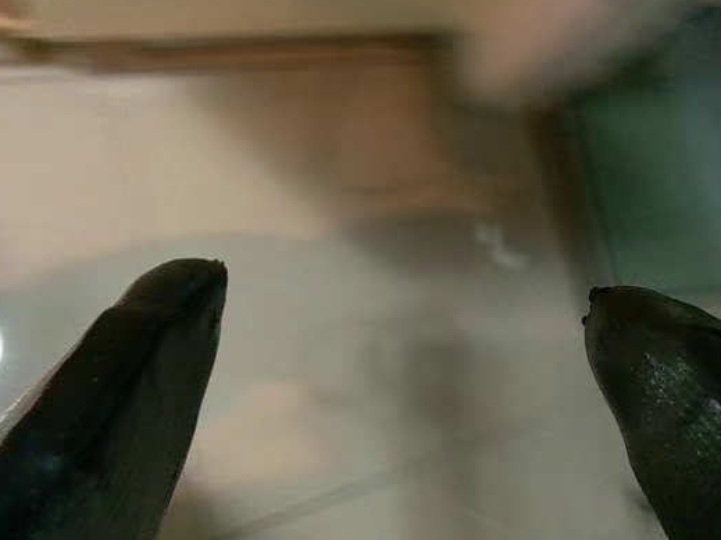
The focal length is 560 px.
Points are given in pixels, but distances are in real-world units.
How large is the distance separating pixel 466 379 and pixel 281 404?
0.28m

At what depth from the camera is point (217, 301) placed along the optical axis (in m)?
0.10

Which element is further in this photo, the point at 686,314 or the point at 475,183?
the point at 475,183

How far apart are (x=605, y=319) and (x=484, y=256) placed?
2.662 ft

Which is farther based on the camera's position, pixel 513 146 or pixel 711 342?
pixel 513 146

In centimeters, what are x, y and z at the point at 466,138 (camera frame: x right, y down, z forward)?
(17.3, -21.6, 90.5)

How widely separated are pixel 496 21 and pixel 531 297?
42.9 centimetres

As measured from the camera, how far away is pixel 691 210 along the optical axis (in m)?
0.84

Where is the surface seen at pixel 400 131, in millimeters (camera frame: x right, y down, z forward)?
(63, -217, 863)

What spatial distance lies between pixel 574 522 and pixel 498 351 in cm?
30.5

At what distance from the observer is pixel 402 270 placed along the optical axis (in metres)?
0.84

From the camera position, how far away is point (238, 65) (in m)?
0.80

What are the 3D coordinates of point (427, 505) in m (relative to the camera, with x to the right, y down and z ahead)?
(0.099, 0.349, 0.844)

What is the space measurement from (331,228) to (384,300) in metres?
0.13

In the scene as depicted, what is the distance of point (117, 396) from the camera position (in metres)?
0.06

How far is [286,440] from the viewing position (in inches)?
31.81

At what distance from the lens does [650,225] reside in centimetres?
89.0

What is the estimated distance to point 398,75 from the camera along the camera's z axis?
879mm

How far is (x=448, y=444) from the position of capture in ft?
2.80

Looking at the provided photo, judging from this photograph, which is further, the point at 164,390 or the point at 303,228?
the point at 303,228

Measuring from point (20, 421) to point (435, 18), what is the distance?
856 mm
